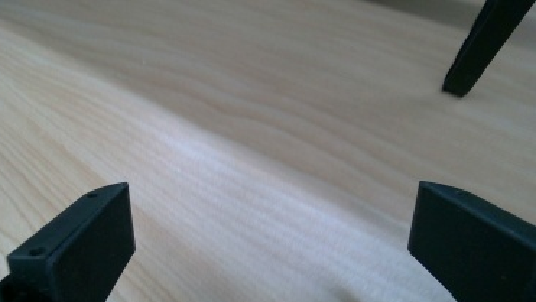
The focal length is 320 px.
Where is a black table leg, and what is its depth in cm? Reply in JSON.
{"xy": [489, 44], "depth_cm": 17.7}
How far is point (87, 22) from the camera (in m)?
0.271
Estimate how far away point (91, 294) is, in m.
0.070
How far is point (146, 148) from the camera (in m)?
0.184
